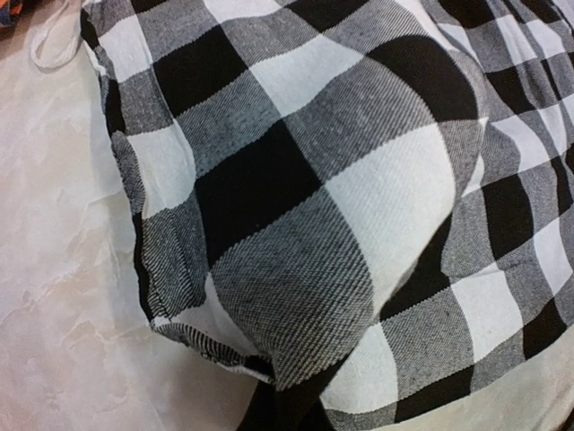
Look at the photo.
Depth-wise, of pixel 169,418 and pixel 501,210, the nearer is pixel 169,418.
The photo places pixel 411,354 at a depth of 11.7 cm.
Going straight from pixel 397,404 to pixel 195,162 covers 13.7 cm.
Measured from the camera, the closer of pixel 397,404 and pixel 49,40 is pixel 397,404.
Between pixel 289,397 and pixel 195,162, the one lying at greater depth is pixel 195,162.
